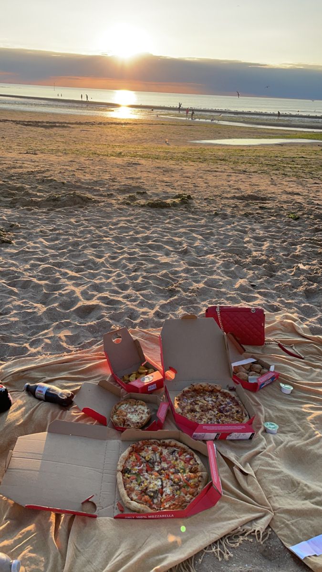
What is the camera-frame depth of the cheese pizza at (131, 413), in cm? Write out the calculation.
Opposite edges: (111, 414), (151, 414)
Physical span across the view: about 29.7 cm
Apparent span = 151 - 111 = 40 px
Focal length: about 370 px
Depth = focal length * physical span / apparent span = 370 * 29.7 / 40 = 274.7 cm
